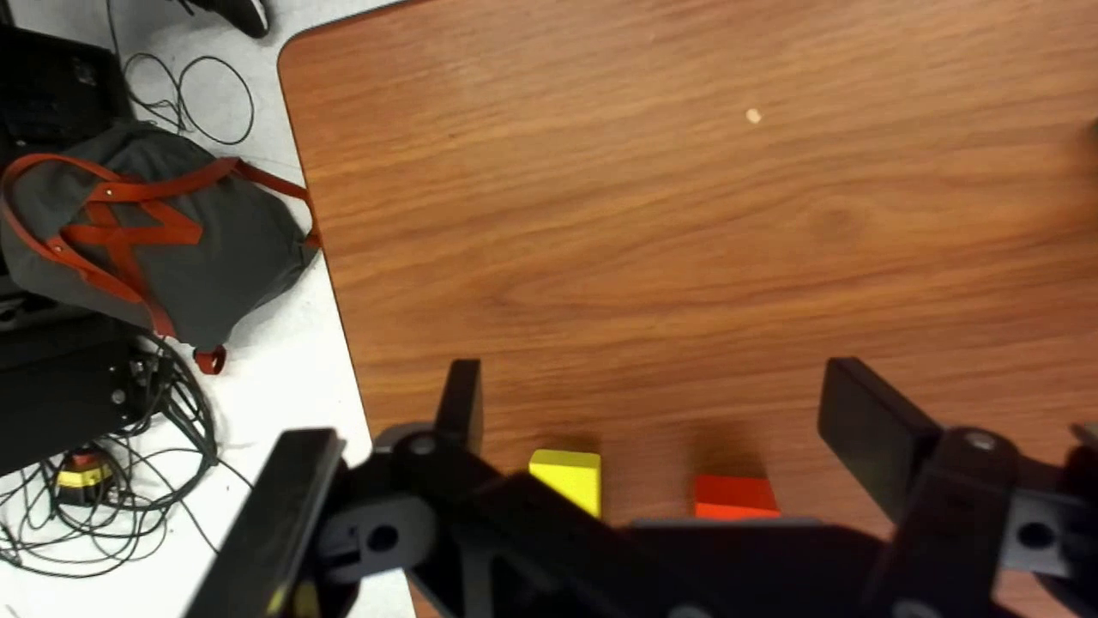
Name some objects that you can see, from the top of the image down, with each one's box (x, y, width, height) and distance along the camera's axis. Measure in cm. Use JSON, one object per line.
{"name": "gray backpack", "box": [0, 124, 319, 249], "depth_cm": 86.0}
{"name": "red block", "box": [695, 476, 86, 44], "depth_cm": 24.3}

